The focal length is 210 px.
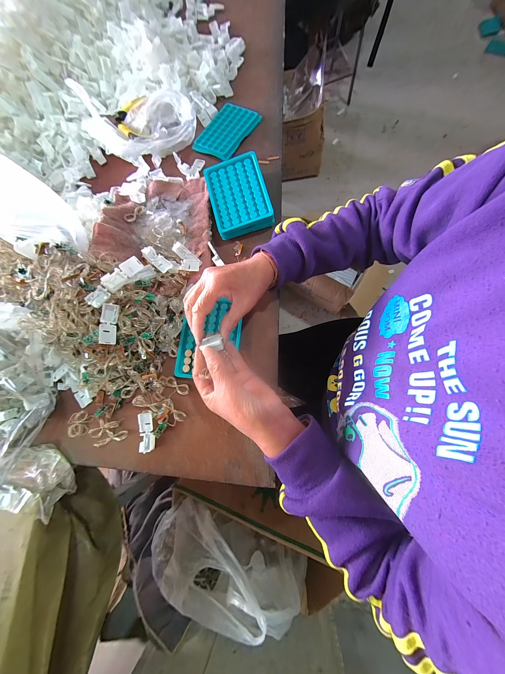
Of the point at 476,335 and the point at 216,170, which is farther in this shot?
the point at 216,170

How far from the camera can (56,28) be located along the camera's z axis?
48.8 cm

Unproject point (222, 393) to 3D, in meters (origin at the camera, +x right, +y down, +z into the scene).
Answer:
(-0.034, 0.062, 0.236)

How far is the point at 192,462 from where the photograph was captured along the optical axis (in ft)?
1.01

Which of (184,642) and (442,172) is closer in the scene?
(442,172)

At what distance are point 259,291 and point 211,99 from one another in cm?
50.5

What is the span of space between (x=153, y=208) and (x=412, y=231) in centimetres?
42.4

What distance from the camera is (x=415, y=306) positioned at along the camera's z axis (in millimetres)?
216

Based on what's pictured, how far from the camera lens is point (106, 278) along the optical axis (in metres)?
0.28

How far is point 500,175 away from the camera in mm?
167

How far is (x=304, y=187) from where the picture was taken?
1226mm

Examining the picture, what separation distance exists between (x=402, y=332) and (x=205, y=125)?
56.8 centimetres

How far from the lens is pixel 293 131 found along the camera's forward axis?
0.98 meters

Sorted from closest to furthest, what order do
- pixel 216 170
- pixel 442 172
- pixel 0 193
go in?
pixel 442 172, pixel 0 193, pixel 216 170

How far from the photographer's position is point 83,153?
1.531 ft

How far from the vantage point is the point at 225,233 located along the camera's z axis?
36.2 cm

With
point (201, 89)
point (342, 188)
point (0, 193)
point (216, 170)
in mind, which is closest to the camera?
point (0, 193)

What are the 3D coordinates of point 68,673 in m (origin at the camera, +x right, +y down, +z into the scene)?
(-0.304, 0.556, 0.353)

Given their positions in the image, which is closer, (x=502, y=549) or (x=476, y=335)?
(x=502, y=549)

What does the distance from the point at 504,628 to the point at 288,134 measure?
1408 mm

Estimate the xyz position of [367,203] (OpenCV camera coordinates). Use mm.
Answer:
(161, -187, 300)

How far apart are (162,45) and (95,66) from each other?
0.590 feet

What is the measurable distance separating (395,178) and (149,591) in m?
2.00
